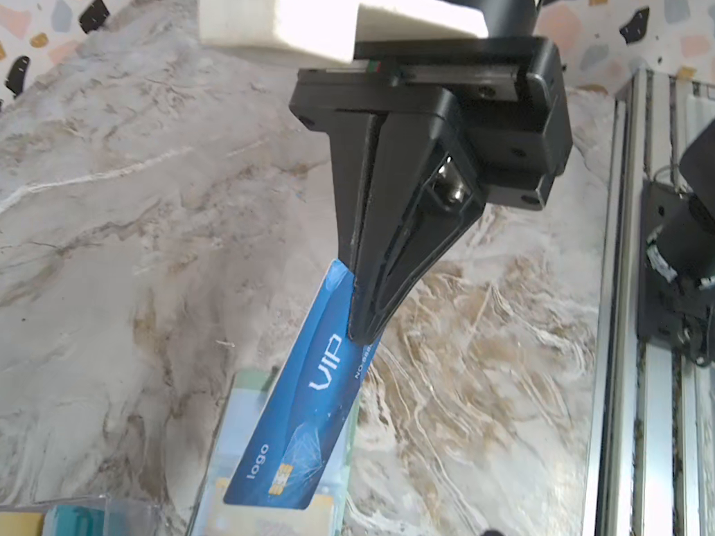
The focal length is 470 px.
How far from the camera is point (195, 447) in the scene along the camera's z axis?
349mm

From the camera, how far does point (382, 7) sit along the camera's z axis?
0.13 meters

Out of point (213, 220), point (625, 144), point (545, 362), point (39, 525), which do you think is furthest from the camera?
point (625, 144)

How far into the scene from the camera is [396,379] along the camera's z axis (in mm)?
391

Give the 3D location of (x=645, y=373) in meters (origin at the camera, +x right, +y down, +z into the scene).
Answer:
(0.249, 0.088, 0.411)

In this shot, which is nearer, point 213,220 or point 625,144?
point 213,220

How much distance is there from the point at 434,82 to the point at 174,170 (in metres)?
0.42

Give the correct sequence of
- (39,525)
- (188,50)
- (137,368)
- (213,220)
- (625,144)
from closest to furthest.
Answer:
(39,525), (137,368), (213,220), (625,144), (188,50)

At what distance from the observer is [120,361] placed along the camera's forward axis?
385mm

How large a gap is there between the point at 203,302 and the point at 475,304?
0.826 ft

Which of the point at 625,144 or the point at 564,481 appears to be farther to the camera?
the point at 625,144

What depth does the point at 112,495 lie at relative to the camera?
12.86 inches

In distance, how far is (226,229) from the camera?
1.555 feet

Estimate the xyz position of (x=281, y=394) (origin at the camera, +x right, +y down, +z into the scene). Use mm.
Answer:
(-27, 43, 164)

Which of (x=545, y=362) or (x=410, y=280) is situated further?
(x=545, y=362)

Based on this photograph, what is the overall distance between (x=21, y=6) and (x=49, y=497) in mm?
554

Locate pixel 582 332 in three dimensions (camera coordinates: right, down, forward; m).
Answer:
(0.203, 0.056, 0.430)

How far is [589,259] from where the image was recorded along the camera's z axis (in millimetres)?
479

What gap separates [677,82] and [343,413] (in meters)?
0.71

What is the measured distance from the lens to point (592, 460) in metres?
0.36

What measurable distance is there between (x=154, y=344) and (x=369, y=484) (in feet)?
0.69

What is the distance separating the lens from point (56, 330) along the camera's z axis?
399 mm

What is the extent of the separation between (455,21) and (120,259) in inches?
15.61
